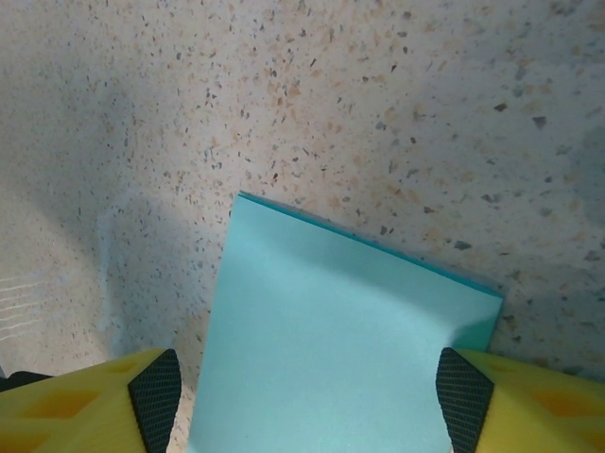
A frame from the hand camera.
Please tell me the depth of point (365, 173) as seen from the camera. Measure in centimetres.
10.4 centimetres.
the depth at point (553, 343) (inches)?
3.1 inches.
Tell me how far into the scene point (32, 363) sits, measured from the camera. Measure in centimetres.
38.4 centimetres.
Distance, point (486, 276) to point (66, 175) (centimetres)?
27.7 centimetres.
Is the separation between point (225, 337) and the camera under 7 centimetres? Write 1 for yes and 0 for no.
0
